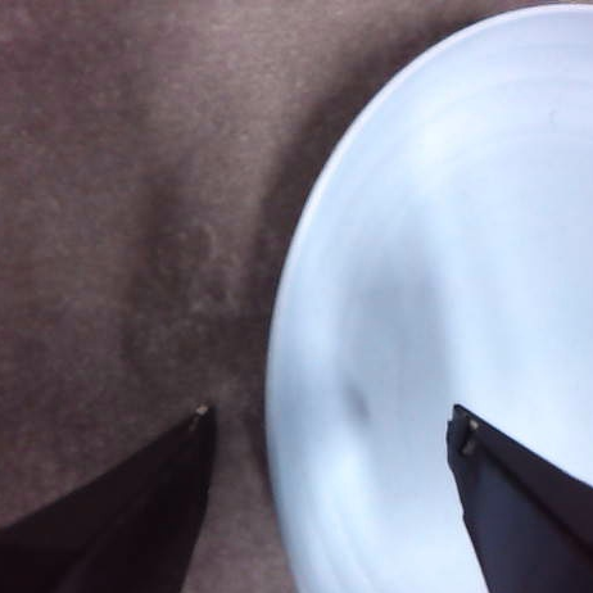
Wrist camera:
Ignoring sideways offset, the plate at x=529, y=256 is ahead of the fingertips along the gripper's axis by 48 mm.
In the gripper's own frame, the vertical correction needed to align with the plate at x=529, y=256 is 27 mm up.
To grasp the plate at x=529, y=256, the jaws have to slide right.
